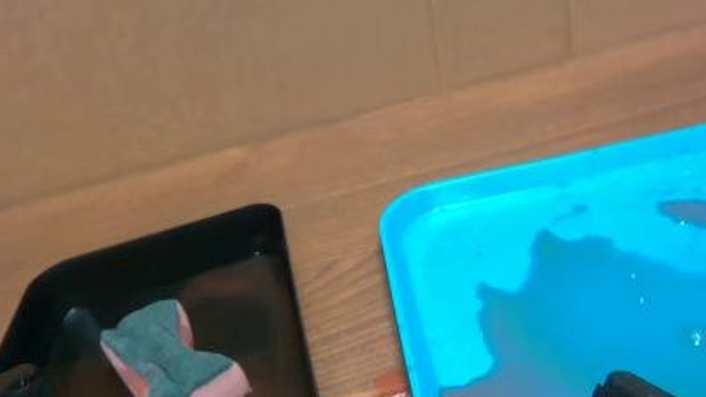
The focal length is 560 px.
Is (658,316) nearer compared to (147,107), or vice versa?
(658,316)

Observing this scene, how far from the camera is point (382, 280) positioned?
375 mm

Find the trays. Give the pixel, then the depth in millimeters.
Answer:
(456, 327), 320 millimeters

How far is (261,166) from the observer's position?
1.845 ft

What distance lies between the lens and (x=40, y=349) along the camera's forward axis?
36.4 cm

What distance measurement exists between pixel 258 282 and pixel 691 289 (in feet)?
0.866

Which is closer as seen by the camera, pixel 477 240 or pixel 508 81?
pixel 477 240

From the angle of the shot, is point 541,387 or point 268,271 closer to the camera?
point 541,387

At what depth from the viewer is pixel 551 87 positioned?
56.9 centimetres

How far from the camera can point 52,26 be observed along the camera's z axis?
21.44 inches

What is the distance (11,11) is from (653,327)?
0.601m

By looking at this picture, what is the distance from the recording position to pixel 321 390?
12.07 inches

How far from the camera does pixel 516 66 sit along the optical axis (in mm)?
626

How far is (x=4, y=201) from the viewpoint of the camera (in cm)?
62.4

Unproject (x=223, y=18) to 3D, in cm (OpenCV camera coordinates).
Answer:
(-13.2, -18.3, 56.2)

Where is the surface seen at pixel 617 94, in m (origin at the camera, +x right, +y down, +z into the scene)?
(0.243, -0.096, 0.527)

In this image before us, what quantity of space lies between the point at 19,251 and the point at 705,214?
566 millimetres

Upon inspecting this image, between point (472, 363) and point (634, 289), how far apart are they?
102 millimetres
